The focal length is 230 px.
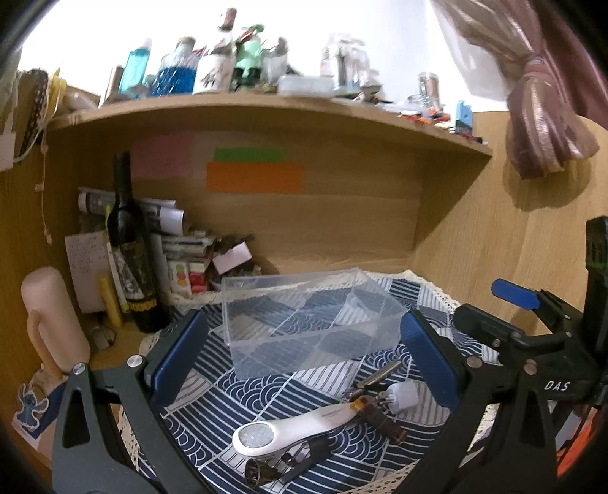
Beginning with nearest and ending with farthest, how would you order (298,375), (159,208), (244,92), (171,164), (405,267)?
1. (244,92)
2. (298,375)
3. (159,208)
4. (171,164)
5. (405,267)

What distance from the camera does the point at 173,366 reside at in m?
0.067

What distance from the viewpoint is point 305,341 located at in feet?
0.871

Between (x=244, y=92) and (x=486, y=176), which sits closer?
(x=244, y=92)

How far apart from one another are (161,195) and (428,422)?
1.942 feet

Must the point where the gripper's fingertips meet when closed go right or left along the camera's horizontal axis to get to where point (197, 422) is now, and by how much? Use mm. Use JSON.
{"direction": "left", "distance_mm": 118}

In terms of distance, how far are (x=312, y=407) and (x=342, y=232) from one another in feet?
1.277

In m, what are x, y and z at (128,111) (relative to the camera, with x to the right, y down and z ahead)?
(-0.210, -0.160, 0.183)

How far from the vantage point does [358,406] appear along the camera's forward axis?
207 millimetres

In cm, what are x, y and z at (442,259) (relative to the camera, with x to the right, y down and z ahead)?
(32.4, 3.3, 48.0)

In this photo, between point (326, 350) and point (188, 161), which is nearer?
point (326, 350)

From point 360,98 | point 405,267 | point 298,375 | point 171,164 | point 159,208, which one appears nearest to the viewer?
point 360,98

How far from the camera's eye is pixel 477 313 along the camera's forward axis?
0.359ft

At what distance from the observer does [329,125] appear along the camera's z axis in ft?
1.105

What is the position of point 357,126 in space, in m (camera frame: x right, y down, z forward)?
(0.080, -0.181, 0.313)

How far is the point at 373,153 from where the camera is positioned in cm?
48.5

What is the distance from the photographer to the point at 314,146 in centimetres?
45.3

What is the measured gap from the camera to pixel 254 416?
20.7 centimetres

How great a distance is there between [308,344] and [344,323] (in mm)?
137

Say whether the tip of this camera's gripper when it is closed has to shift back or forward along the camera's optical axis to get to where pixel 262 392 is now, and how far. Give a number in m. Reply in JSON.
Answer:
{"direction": "forward", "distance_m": 0.111}

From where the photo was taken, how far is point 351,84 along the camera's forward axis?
38.8 centimetres

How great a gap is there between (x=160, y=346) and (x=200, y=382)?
229 millimetres

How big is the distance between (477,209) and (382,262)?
0.943 feet

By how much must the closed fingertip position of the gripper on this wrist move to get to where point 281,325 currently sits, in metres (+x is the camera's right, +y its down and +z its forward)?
(-0.039, 0.099, 0.242)

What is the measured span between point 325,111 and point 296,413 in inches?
13.92

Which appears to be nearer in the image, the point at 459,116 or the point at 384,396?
the point at 384,396

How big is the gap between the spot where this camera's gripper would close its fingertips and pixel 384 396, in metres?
0.199
